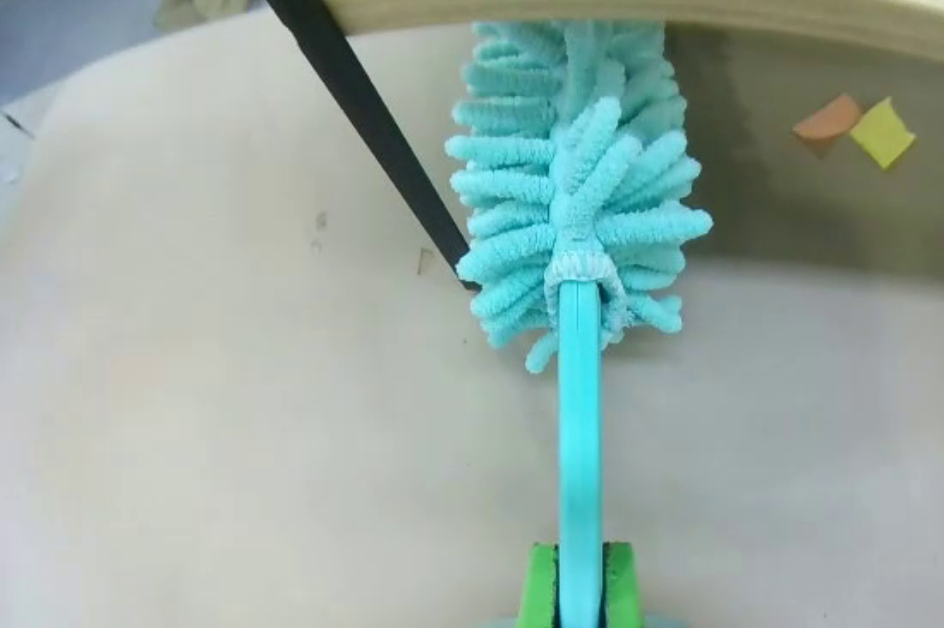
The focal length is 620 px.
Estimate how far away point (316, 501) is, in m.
0.252
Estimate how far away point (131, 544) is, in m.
0.260
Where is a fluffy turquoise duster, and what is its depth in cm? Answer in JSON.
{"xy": [577, 177], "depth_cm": 13.5}
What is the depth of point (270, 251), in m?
0.280
